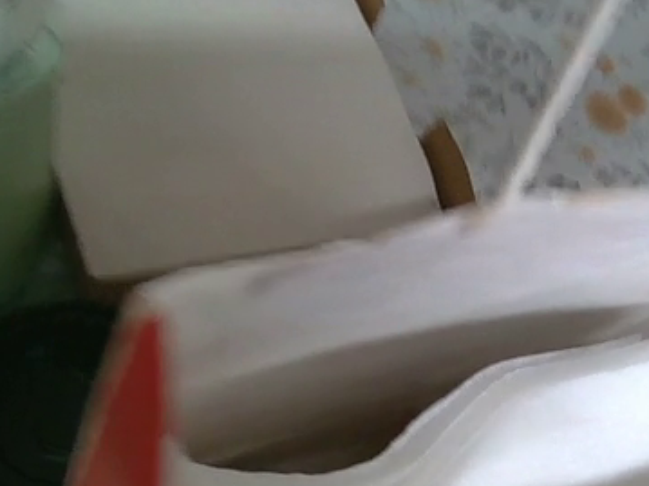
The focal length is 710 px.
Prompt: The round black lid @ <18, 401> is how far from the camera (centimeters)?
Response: That's 31.1 centimeters.

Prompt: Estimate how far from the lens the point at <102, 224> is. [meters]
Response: About 0.328 meters.

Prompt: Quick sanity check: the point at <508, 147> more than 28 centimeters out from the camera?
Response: Yes.

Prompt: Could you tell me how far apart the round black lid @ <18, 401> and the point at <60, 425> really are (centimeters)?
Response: Close to 2.0 centimeters.

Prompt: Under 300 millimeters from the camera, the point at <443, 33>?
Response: No.

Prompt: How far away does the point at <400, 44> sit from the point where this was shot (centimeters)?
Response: I'd say 51.2 centimeters.

